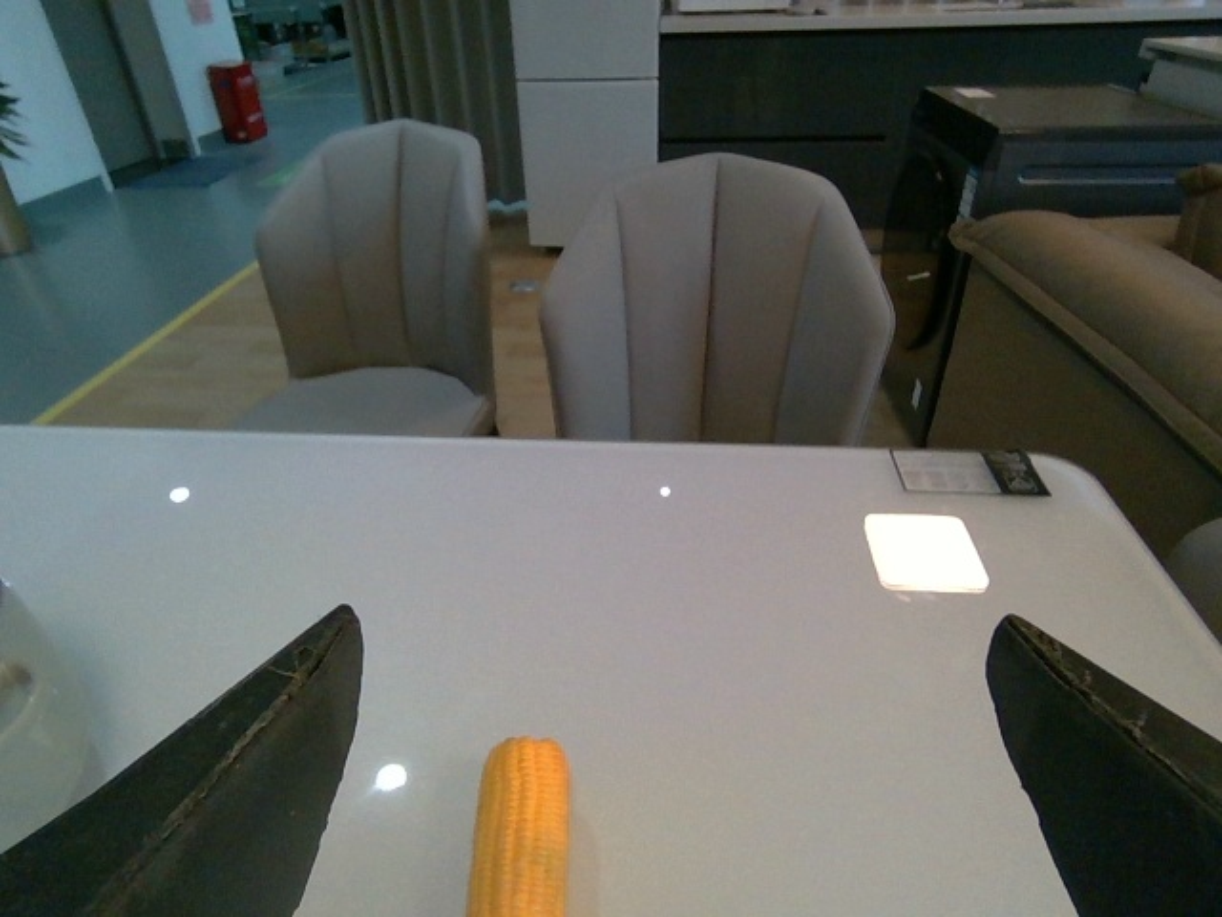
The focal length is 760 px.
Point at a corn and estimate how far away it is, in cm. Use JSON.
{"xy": [520, 858], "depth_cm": 37.1}
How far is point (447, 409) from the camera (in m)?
1.477
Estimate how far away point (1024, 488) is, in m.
0.738
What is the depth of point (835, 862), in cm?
43.1
